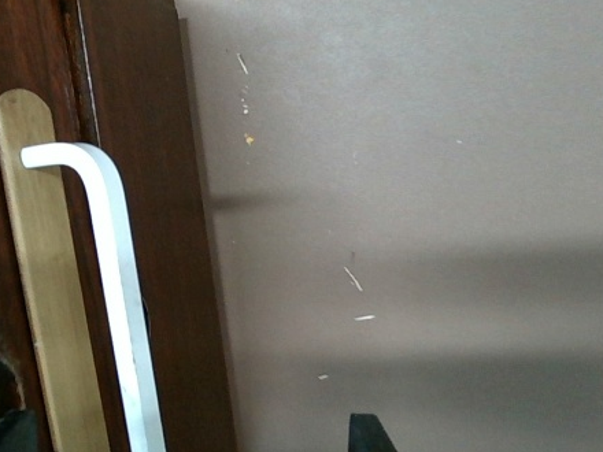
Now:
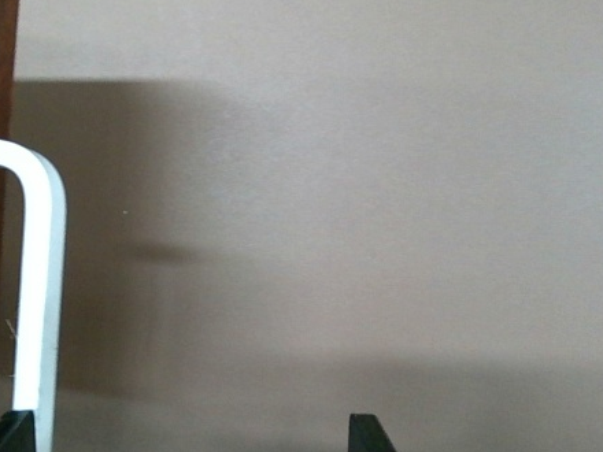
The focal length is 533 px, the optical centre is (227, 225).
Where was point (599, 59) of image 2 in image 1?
out of view
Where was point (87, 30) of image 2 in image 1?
out of view
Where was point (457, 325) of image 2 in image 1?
out of view
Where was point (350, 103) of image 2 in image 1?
out of view
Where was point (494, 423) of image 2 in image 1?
out of view
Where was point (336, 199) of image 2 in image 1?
out of view
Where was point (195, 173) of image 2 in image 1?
[545, 82]
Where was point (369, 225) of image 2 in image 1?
out of view
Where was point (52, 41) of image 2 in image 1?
out of view
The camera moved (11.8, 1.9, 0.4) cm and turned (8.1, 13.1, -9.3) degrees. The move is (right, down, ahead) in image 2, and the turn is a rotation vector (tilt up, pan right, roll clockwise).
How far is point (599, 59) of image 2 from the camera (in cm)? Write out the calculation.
In image 1: out of view, so can't triangulate
Depth ≈ 26.5 cm
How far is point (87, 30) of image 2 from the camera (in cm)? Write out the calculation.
In image 1: out of view, so can't triangulate
Depth ≈ 30.1 cm
